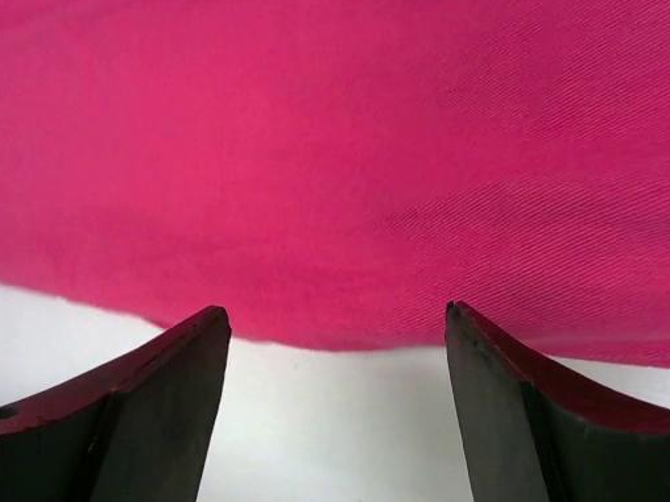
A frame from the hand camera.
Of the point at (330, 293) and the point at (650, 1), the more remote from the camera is the point at (330, 293).
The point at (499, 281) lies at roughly 22.0 cm from the camera.
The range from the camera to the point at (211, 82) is 28.8 cm.
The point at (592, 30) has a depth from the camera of 19.0 cm.
